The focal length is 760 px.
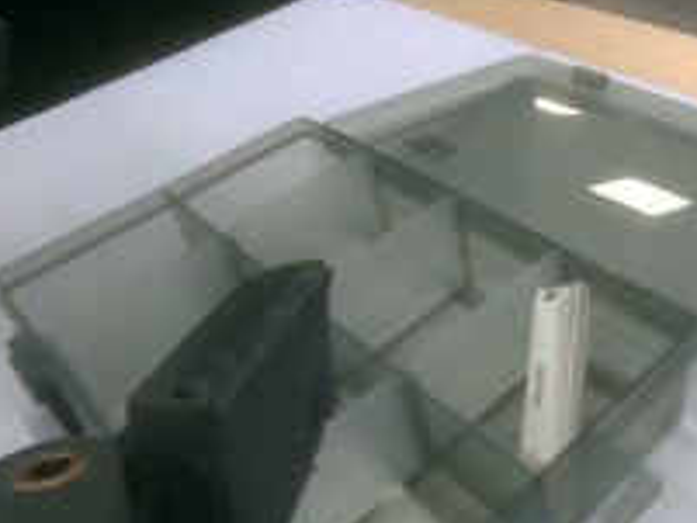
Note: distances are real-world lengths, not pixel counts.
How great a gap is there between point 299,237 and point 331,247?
0.016m

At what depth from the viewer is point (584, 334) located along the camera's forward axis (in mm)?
210

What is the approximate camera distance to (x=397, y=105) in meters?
0.367

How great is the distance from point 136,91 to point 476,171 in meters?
0.236

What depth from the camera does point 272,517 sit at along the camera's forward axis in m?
0.083

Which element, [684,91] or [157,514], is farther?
[684,91]

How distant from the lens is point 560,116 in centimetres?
35.5

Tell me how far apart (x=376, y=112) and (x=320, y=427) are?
27.7cm

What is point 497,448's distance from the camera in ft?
0.579

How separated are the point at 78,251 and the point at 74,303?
0.019 meters

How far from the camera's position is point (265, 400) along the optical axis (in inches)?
3.16

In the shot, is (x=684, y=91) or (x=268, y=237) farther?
(x=684, y=91)

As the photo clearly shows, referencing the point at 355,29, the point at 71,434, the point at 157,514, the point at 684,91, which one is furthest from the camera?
the point at 355,29

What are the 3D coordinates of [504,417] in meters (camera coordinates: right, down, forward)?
(0.048, 0.048, 0.228)

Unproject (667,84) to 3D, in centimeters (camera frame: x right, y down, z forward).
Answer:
(18.0, -10.1, 40.3)

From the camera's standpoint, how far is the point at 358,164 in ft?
0.952

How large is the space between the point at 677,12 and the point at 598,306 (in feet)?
6.474

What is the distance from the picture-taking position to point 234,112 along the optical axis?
432 millimetres

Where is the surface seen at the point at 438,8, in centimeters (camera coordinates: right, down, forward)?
(6.7, -18.5, 54.6)

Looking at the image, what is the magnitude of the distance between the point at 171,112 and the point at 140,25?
0.349 meters

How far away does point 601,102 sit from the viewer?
35.6 centimetres

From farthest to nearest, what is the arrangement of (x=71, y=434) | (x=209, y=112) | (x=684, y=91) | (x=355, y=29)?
(x=355, y=29) > (x=209, y=112) > (x=684, y=91) > (x=71, y=434)

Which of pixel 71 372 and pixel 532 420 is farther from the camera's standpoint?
pixel 71 372
